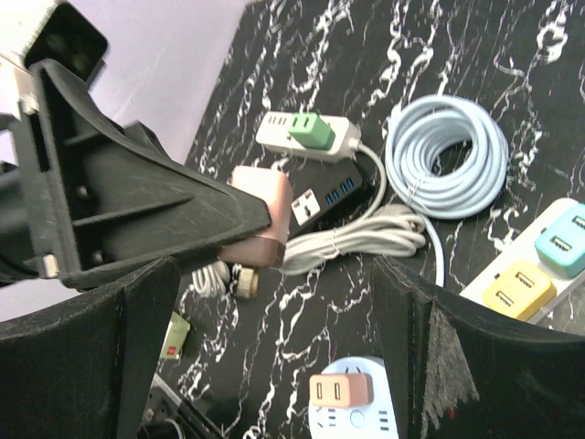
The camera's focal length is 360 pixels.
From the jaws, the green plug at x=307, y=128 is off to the right as seen in the photo.
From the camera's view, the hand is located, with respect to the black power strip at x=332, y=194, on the left.
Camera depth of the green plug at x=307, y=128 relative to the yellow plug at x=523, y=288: farther.
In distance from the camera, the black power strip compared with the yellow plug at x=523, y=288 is farther.
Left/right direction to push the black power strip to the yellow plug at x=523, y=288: right.
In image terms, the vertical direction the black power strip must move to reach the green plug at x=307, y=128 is up.
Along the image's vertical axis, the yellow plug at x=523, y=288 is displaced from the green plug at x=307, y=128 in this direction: down.
